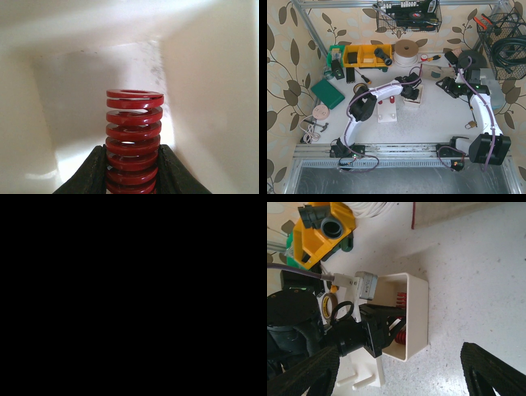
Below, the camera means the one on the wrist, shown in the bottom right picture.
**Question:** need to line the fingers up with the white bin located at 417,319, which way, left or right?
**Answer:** right

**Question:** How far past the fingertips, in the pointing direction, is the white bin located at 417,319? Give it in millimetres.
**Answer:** 159 millimetres

